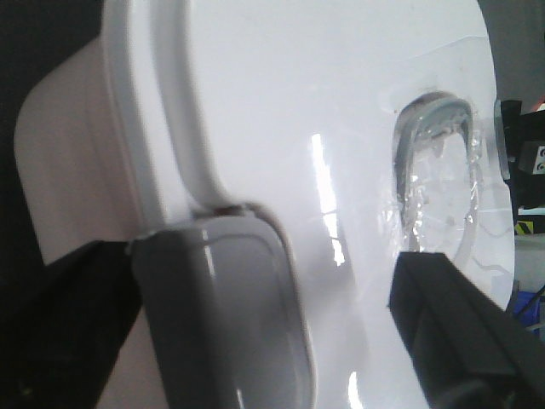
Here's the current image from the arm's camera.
Determine whether point (54,356) or point (65,147) is closer to the camera.
=> Point (54,356)
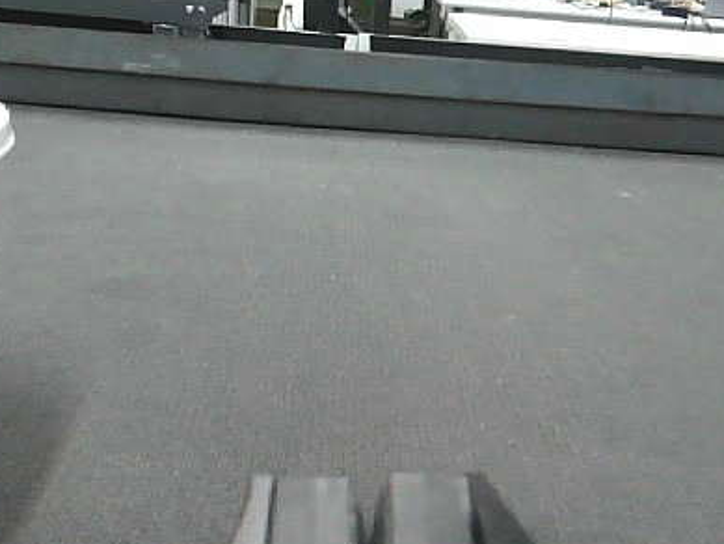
Determine whether the low dark rail at (509,86) or point (69,297) is closer to the camera.
=> Point (69,297)
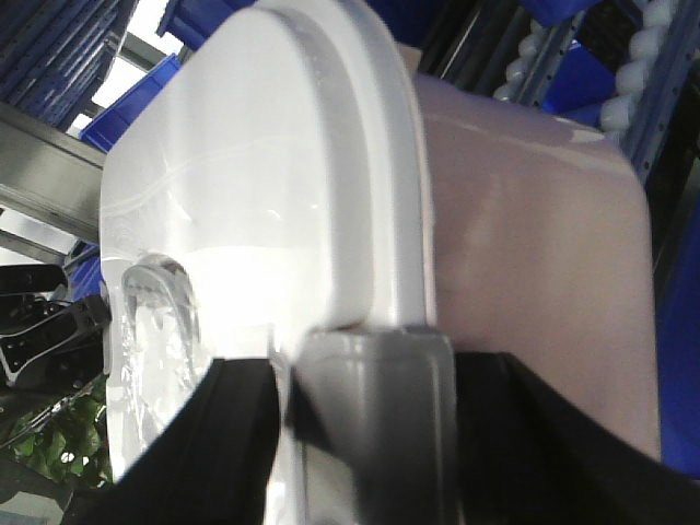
Determine whether point (360,282) or point (144,483) is closer to the camera.
=> Point (144,483)
